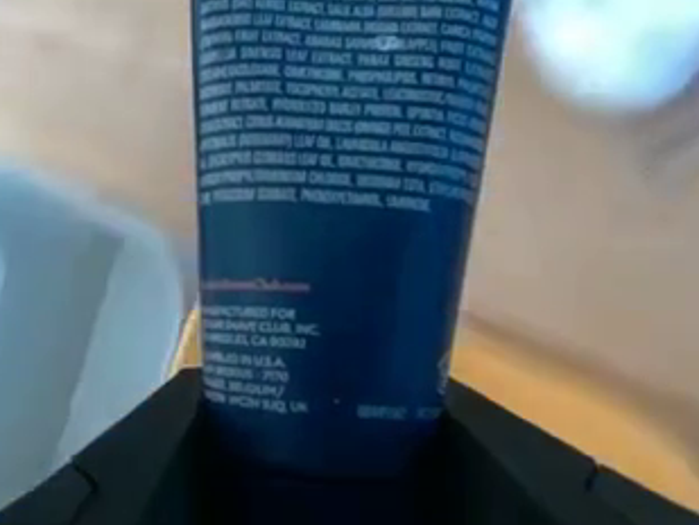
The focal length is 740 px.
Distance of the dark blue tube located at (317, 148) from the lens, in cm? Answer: 8.0 centimetres.
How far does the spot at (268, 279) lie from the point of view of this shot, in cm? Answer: Maybe 8.2 centimetres.
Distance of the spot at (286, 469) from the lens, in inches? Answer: Roughly 3.3 inches from the viewpoint.
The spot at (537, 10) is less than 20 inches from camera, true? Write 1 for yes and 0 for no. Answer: 1
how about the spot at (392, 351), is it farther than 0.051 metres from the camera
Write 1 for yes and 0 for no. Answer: 1
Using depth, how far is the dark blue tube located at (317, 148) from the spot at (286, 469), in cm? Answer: Just about 3.7 centimetres.
